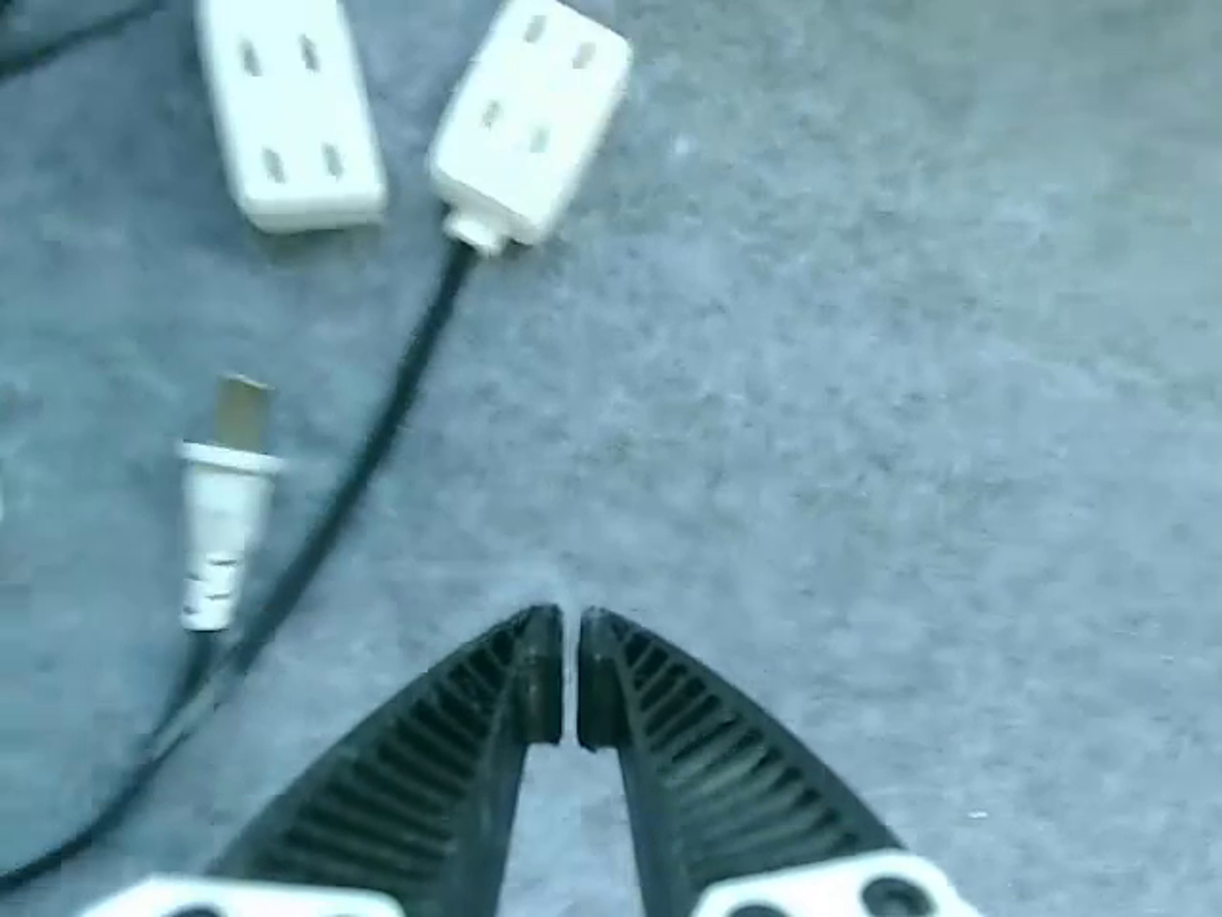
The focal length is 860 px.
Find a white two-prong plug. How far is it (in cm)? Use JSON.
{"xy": [231, 472], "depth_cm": 18.3}
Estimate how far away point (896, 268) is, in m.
0.204
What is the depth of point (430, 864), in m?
0.082
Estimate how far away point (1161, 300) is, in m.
0.214
